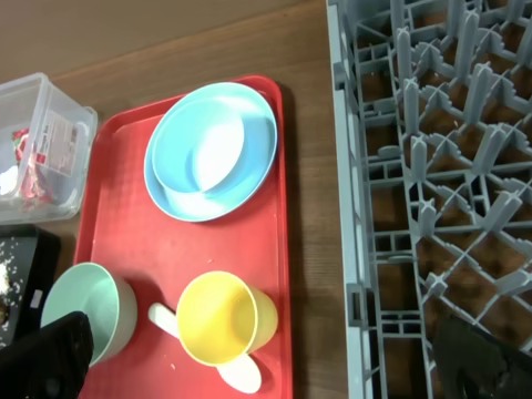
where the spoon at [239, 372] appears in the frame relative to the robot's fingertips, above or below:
below
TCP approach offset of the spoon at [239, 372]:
0.177 m
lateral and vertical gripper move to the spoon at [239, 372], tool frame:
0.023 m to the left / 0.231 m down
